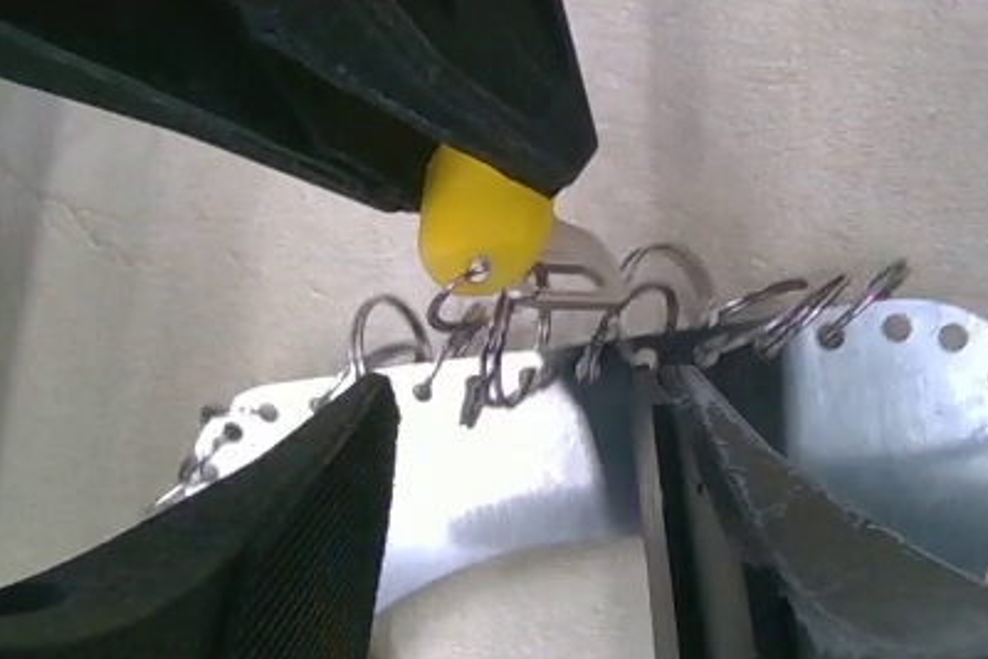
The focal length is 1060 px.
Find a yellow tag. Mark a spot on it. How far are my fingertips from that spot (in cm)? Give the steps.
Where the fingertips would meet: pixel (530, 391), depth ~ 14.8 cm
Yellow tag: pixel (487, 220), depth ~ 14.1 cm
Ahead = object depth - fingertip depth = 14.1 - 14.8 = -0.7 cm
Right of the fingertips ~ -0.5 cm
Down from the fingertips ~ -2.4 cm
Total distance = sqrt(ahead**2 + right**2 + down**2) = sqrt((-0.7)**2 + (-0.5)**2 + (-2.4)**2) = 2.5 cm
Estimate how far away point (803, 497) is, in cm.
10.0
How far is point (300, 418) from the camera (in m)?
0.21
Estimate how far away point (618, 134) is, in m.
0.21
